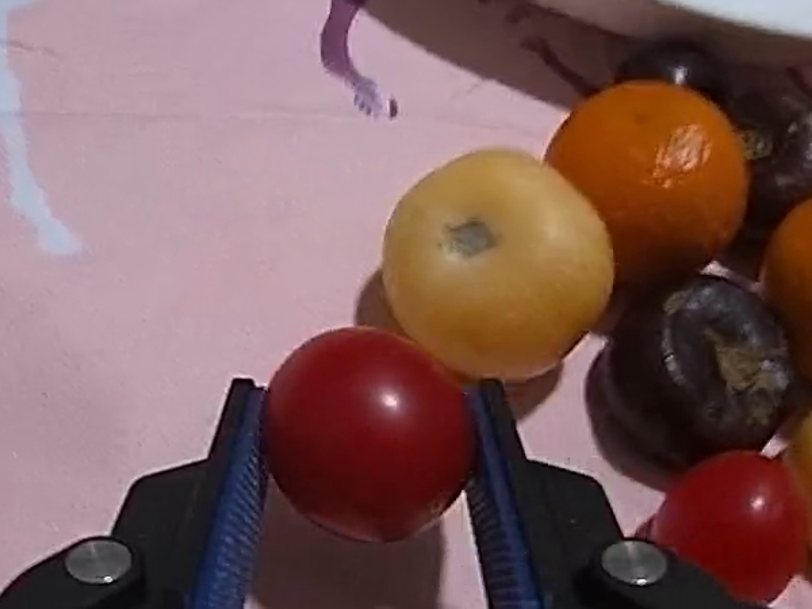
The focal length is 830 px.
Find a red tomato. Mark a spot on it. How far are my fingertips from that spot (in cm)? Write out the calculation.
Where the fingertips would meet: at (360, 418), depth ≈ 13.1 cm
Red tomato: at (370, 437), depth ≈ 10.5 cm
Ahead = object depth - fingertip depth = 10.5 - 13.1 = -2.6 cm
Right of the fingertips ≈ 0.1 cm
Down from the fingertips ≈ -0.4 cm
Distance = sqrt(ahead^2 + right^2 + down^2) = sqrt((-2.6)^2 + 0.1^2 + (-0.4)^2) = 2.6 cm
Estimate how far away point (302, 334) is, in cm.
16.0
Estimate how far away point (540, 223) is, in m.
0.144
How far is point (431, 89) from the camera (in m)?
0.217
